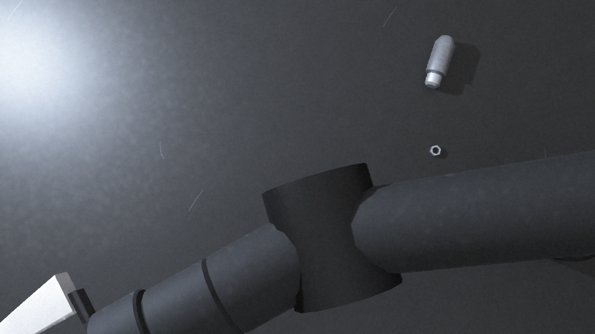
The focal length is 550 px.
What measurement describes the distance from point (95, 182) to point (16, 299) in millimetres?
137

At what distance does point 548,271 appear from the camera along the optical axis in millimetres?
547

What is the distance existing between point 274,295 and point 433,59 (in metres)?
0.343

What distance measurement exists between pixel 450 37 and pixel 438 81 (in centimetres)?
4.8

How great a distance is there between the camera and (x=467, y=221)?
0.886 ft

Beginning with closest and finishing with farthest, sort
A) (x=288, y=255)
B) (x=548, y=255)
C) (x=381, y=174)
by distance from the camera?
(x=548, y=255), (x=288, y=255), (x=381, y=174)

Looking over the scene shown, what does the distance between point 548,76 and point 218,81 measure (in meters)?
0.342

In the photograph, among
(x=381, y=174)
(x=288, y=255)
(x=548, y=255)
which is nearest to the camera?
(x=548, y=255)

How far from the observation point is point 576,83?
1.869ft

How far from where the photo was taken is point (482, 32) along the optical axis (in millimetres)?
575

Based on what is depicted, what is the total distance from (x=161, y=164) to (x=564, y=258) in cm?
40.1

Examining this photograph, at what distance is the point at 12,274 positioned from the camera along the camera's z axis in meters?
0.542

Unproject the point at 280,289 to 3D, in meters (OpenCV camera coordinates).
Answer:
(-0.009, 0.068, 0.301)

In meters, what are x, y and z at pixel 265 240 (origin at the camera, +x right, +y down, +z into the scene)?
(-0.018, 0.041, 0.308)

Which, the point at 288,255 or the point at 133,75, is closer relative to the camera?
the point at 288,255

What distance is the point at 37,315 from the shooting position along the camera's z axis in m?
0.320

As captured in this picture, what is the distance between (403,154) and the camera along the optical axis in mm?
560

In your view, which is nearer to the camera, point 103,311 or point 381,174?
point 103,311

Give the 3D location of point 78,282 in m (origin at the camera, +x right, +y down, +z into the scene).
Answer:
(-0.216, 0.114, 0.542)

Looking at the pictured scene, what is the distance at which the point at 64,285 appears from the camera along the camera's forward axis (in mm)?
324

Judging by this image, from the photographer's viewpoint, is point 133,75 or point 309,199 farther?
point 133,75

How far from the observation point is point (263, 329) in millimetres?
538

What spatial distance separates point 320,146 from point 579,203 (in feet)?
1.079
